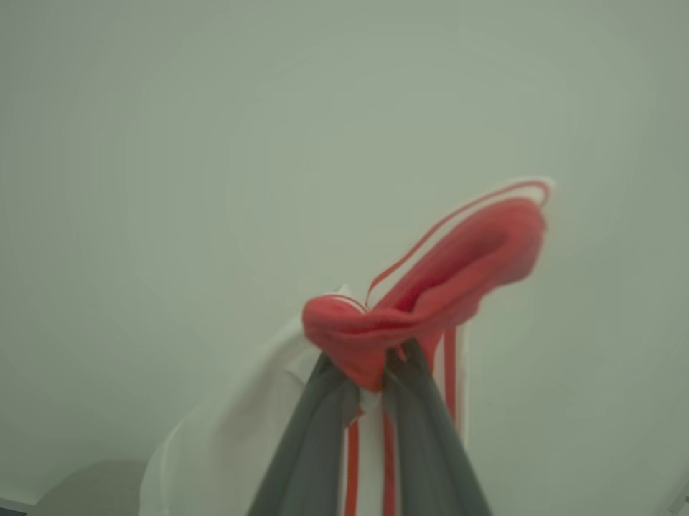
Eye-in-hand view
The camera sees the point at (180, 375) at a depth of 24.1 in.
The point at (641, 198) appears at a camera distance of 20.1 in.
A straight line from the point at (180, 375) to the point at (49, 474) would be 12.1 in long.
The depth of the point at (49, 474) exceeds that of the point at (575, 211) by 3.5 in.
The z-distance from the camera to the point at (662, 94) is 20.2 in.
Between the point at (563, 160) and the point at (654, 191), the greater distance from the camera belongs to the point at (563, 160).
